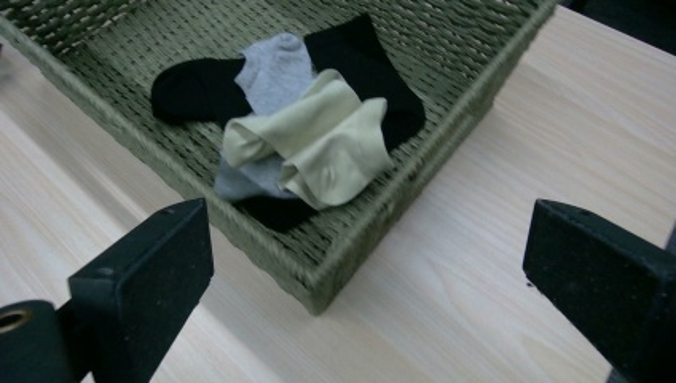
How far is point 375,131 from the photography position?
0.264m

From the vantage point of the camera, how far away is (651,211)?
289mm

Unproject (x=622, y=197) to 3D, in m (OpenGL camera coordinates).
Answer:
(0.246, -0.004, -0.295)

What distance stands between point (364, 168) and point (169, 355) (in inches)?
7.84

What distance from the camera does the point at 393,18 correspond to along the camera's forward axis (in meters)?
0.338

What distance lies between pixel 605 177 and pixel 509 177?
3.32 inches

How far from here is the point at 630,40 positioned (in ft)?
1.204

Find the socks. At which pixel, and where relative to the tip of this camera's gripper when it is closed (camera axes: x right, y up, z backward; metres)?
[306, 139], offset (-0.033, 0.051, -0.165)

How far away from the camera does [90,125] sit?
1.095ft

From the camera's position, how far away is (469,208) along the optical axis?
292mm

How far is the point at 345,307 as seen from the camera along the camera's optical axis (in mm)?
261

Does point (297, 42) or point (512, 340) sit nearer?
point (512, 340)

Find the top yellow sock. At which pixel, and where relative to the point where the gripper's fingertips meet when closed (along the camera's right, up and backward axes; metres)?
(326, 152), offset (-0.017, 0.039, -0.151)

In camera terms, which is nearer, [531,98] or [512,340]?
[512,340]

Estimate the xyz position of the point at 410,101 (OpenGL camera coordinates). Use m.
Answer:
(0.069, 0.084, -0.320)

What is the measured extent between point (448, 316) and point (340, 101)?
0.185 metres

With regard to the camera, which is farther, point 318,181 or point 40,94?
point 40,94

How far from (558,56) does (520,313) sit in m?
0.271

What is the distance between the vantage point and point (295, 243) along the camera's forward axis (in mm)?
276
